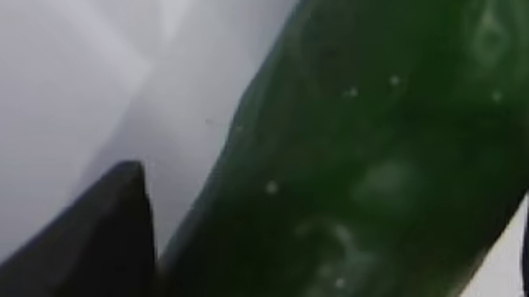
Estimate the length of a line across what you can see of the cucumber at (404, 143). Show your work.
Actual size ≈ 3.8 cm
Edges: (260, 69), (520, 202)
Size in the image = √((520 - 260)² + (202 - 69)²) = 292 px
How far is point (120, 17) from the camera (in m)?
0.153
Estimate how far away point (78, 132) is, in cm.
16.7
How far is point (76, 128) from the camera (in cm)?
16.7
